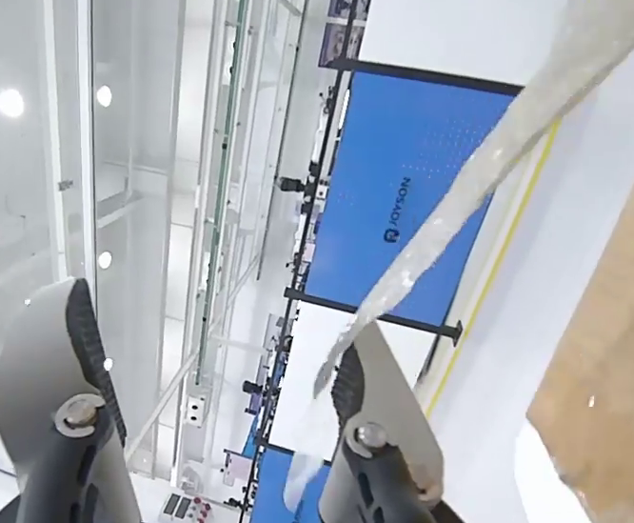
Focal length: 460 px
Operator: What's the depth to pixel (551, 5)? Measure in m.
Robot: 2.58 meters
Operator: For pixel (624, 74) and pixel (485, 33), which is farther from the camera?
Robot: pixel (485, 33)
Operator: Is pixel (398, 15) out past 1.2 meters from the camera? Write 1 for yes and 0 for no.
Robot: 1
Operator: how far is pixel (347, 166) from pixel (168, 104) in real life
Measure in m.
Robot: 6.17 meters
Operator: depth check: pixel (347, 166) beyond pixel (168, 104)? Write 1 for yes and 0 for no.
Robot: 0
